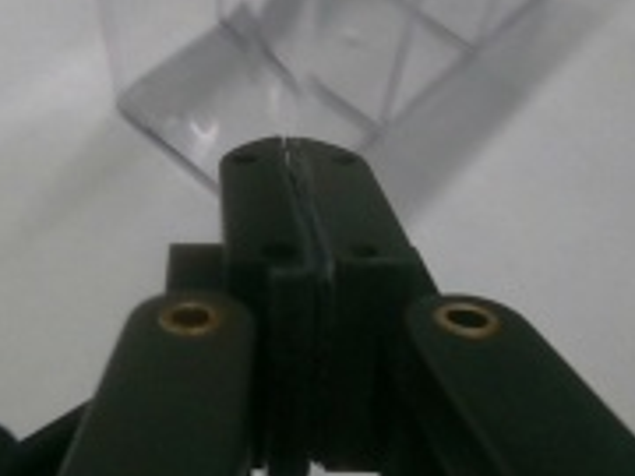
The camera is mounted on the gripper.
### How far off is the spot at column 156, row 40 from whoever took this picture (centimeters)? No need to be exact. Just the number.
21

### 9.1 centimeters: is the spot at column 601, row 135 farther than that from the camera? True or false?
true

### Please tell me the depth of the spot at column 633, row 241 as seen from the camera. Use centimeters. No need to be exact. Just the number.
19

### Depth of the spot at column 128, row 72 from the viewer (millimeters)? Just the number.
207

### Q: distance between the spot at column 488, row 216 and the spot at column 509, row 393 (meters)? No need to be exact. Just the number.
0.12

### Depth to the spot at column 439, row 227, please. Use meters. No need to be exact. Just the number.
0.19

